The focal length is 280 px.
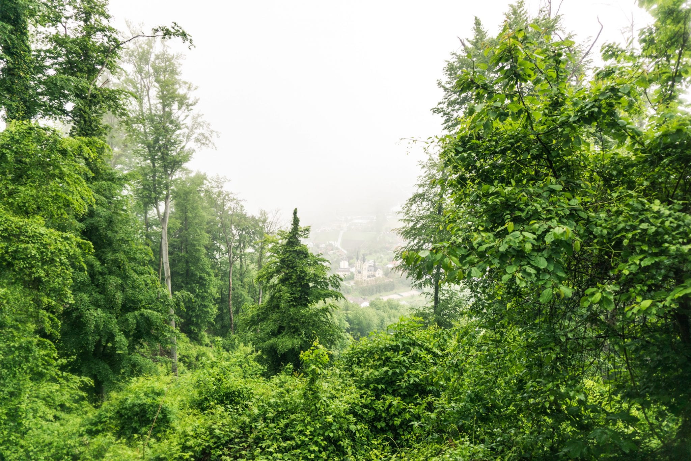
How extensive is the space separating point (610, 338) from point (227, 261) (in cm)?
2565

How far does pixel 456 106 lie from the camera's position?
12.3m

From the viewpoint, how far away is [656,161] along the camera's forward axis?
2178 mm

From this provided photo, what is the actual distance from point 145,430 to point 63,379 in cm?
297

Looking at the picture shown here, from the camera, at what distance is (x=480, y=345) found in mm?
3242

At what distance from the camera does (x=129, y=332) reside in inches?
384

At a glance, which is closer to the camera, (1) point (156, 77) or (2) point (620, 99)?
(2) point (620, 99)

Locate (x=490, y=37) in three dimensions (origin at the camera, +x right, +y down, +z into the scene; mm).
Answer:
(5596, -7458, 10992)

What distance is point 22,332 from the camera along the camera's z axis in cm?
591

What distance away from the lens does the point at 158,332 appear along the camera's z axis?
34.7ft

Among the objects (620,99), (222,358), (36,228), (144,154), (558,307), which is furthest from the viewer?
(144,154)

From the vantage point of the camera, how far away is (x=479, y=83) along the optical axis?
2.53 m

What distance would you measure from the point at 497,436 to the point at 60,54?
13.2m

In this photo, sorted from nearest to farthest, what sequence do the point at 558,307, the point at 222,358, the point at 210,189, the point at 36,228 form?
the point at 558,307 → the point at 36,228 → the point at 222,358 → the point at 210,189

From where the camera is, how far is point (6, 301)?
5527 mm

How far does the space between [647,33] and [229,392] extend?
29.5ft

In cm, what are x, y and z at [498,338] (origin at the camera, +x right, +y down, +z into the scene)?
(170, 120, 316)

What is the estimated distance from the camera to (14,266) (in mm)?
5547

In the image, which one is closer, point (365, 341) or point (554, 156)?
point (554, 156)

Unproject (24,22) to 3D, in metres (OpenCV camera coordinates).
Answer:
(-7.40, -4.79, 6.55)

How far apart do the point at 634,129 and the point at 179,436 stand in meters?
7.55

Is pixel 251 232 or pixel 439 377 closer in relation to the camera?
pixel 439 377

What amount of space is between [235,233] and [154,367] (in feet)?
44.1
